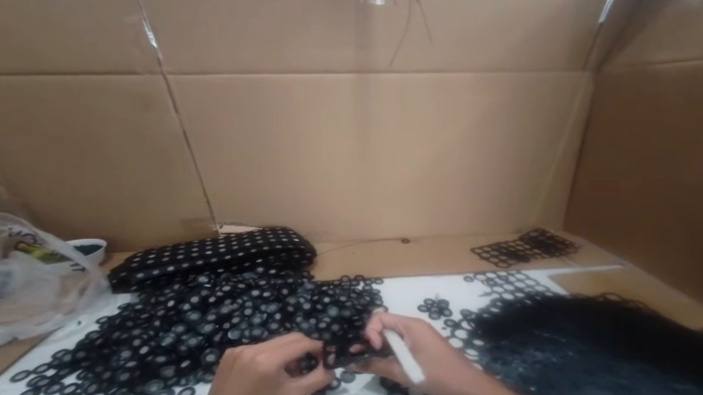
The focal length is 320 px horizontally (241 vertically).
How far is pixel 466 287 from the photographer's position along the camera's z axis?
0.550 meters

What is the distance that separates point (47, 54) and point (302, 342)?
646mm

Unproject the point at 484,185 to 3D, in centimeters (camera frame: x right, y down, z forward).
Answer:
(29.4, -3.1, 70.2)

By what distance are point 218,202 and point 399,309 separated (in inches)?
18.14

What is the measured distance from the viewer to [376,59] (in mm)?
561

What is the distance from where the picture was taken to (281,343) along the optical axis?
1.017 ft

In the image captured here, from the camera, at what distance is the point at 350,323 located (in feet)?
1.441

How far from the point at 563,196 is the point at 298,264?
2.102 feet

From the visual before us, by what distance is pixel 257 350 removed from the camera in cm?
29.5

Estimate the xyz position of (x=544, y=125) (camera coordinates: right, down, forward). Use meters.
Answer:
(0.382, -0.186, 0.640)

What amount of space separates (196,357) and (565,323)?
1.671ft

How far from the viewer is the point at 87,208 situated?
651mm

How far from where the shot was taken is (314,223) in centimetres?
70.5

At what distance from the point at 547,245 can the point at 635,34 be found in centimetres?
51.0

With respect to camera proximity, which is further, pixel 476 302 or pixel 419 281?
pixel 419 281

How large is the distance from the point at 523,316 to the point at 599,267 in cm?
28.4

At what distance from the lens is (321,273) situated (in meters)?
0.600

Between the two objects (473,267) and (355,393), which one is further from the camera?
(473,267)

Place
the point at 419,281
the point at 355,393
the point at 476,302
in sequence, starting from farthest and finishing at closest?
the point at 419,281 > the point at 476,302 > the point at 355,393

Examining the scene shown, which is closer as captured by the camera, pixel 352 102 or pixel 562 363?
pixel 562 363

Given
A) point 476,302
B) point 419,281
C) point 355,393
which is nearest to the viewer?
point 355,393

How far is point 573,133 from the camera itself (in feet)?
2.132

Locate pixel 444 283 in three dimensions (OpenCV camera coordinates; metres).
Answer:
(0.171, 0.211, 0.560)
